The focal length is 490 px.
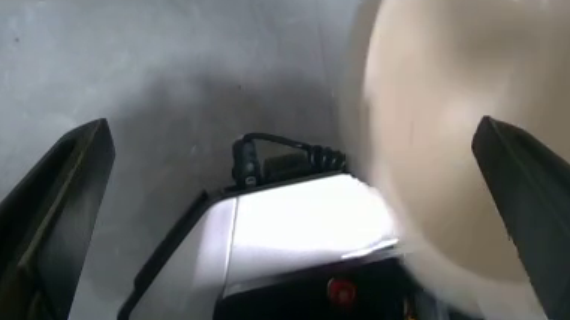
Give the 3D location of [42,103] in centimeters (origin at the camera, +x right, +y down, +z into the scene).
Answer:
(-31.9, -7.4, 61.8)

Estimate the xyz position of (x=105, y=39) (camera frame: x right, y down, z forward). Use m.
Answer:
(-0.234, -0.157, 0.616)

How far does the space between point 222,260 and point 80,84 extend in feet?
1.068

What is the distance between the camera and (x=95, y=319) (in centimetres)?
70.2

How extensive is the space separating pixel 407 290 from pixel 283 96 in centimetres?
30.7

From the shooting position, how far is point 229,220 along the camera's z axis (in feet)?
1.526

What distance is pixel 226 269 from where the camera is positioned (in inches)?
18.67

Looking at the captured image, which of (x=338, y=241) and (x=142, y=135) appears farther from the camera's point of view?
(x=142, y=135)

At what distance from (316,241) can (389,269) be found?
0.094 m

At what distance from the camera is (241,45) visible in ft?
2.150

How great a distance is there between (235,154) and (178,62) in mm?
213

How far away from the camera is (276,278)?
1.615 feet

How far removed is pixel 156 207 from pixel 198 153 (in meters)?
0.097

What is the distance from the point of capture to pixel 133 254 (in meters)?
0.691

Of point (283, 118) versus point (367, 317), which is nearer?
point (367, 317)

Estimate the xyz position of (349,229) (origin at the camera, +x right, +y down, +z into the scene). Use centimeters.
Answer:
(6.4, 7.0, 49.3)

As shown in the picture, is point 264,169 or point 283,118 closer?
point 264,169

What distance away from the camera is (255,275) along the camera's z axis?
0.485m

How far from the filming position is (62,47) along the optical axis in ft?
1.991

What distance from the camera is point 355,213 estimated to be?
48.8 cm

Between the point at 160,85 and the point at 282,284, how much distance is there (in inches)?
12.51
